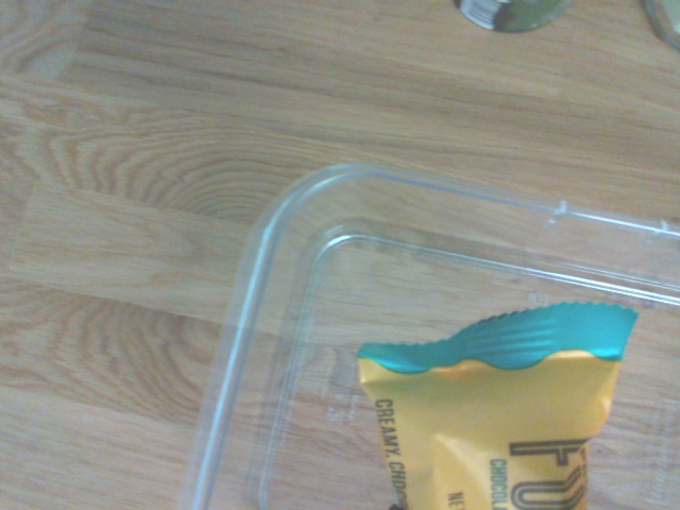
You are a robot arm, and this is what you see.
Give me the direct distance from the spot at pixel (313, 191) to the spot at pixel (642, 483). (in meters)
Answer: About 0.213 meters, straight-line.
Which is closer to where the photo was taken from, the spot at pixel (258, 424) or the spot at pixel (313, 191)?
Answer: The spot at pixel (313, 191) is closer.
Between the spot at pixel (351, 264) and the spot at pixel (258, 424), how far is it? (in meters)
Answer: It comes to 0.088 meters.
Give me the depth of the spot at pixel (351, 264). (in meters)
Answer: About 0.316 meters.
